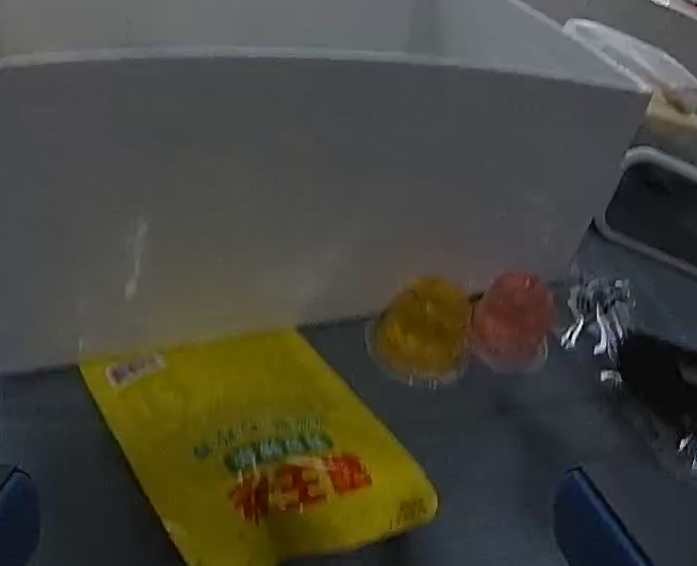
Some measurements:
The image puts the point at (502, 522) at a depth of 212 mm.
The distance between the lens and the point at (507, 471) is 231 mm.
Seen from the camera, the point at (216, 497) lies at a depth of 172 mm.
